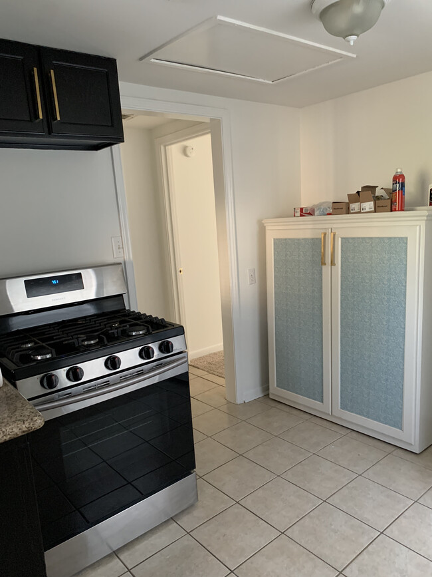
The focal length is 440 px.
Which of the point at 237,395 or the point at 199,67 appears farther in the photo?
the point at 237,395

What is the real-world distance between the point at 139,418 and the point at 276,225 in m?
1.69

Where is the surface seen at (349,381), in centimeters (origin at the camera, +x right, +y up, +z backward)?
(86, -59, -281)

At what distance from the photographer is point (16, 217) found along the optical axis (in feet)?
7.34

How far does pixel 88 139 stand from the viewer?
208cm

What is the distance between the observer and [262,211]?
328 cm

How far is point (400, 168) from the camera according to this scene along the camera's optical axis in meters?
2.86

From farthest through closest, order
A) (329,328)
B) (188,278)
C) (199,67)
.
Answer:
(188,278)
(329,328)
(199,67)

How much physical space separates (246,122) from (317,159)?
66cm

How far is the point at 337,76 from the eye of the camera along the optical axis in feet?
8.55

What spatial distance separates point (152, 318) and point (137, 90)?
4.41ft

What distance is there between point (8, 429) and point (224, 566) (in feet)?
3.88

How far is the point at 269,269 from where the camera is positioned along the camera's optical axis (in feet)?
10.5

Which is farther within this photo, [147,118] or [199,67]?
[147,118]

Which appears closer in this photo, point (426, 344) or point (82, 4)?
point (82, 4)

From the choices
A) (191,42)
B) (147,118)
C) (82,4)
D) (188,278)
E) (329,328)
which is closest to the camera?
(82,4)

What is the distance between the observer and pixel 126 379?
6.19 feet

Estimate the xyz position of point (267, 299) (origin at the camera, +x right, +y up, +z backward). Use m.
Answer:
(0.38, -0.08, -3.26)

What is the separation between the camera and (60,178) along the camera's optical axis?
236 cm

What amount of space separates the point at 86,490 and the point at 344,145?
8.99 ft

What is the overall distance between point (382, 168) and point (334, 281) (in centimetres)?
88

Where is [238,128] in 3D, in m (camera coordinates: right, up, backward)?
(0.16, 1.12, -3.07)

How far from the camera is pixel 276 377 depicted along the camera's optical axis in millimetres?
3307
